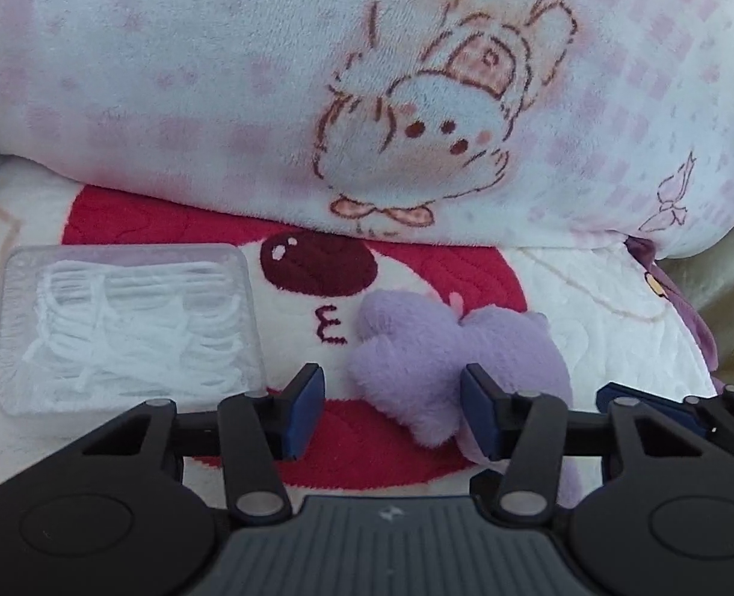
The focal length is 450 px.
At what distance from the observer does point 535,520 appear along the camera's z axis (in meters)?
0.058

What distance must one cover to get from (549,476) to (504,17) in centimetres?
15.5

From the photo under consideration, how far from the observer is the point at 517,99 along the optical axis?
0.173 metres

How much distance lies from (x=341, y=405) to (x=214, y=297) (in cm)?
6.3

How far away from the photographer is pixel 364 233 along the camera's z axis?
0.207 m

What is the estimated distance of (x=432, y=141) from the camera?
178mm

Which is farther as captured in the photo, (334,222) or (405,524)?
(334,222)

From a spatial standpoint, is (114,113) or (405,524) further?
(114,113)

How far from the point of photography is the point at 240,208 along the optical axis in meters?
0.185

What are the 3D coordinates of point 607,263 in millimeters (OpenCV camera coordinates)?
(173, -23, 290)

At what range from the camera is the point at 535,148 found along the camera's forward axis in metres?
0.199

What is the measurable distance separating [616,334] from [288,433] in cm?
23.0

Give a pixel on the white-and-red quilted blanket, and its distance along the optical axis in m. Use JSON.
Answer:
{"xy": [594, 320], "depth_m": 0.250}

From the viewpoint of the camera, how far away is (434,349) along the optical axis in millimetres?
162

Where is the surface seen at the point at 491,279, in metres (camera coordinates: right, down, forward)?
(0.067, -0.010, 0.234)

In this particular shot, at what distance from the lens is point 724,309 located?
51.0 centimetres

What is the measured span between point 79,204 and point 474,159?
6.95 inches

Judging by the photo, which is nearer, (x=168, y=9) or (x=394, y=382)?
(x=168, y=9)

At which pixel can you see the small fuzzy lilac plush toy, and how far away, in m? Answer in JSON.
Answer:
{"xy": [444, 361], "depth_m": 0.161}
